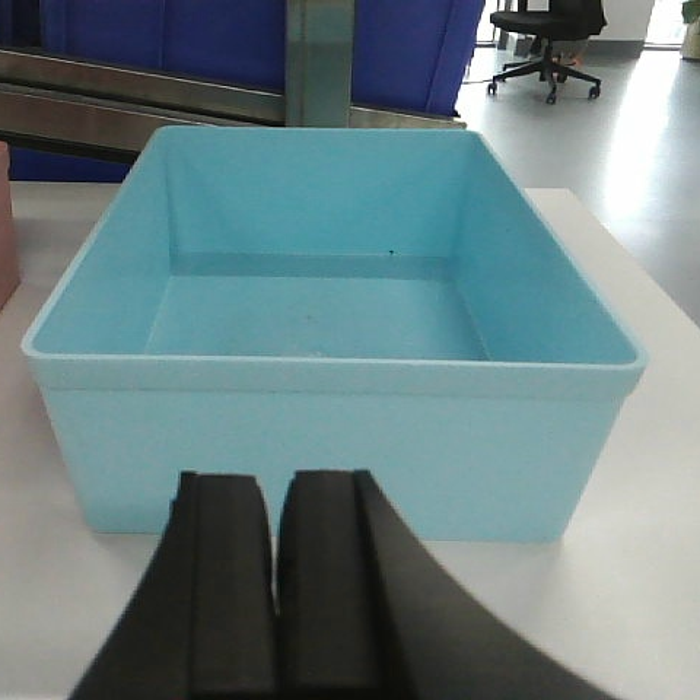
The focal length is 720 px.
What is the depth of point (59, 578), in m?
0.314
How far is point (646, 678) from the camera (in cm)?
27.5
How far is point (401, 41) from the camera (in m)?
0.740
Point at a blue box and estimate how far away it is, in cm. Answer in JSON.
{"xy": [289, 299], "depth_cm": 52.3}
